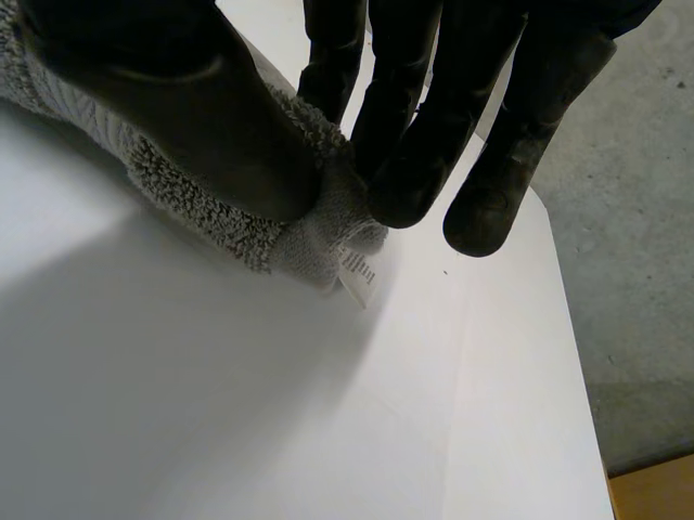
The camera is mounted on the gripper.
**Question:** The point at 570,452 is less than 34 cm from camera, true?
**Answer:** Yes.

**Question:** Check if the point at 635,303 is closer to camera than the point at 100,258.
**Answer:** No.

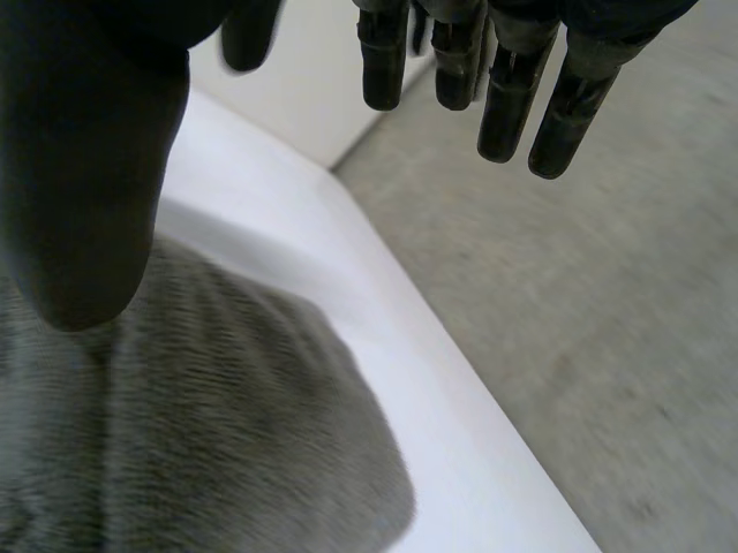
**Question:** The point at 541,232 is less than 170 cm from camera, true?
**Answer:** Yes.

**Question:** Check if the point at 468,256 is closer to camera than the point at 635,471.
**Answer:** No.

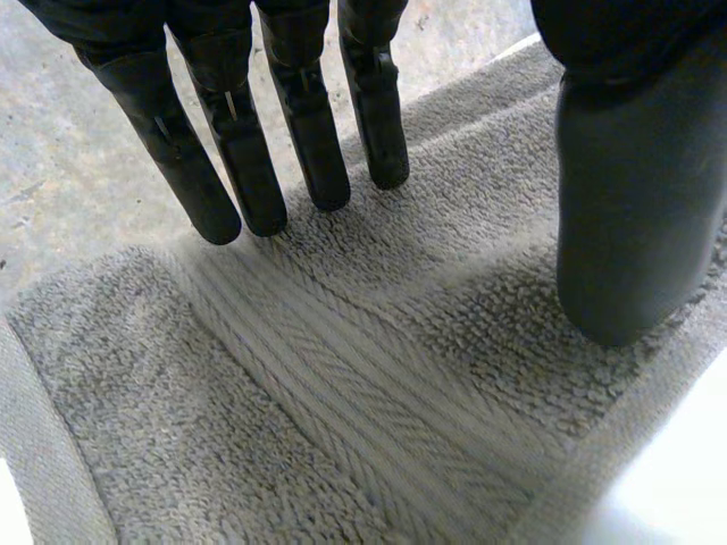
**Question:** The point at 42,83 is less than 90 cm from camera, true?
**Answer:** Yes.

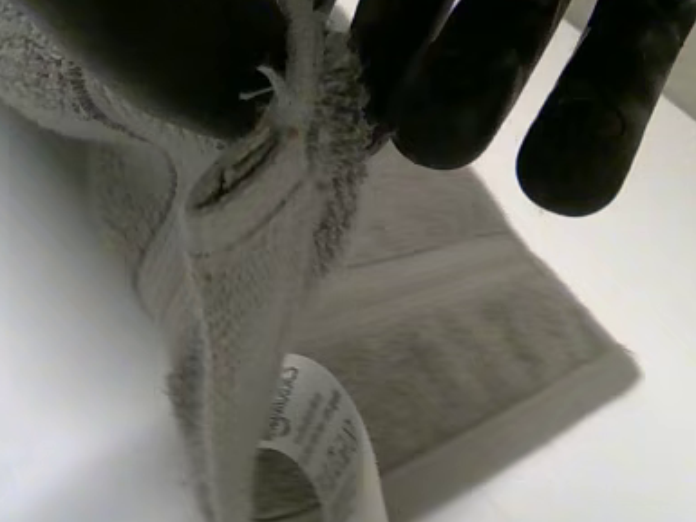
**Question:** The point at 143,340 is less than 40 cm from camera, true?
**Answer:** Yes.

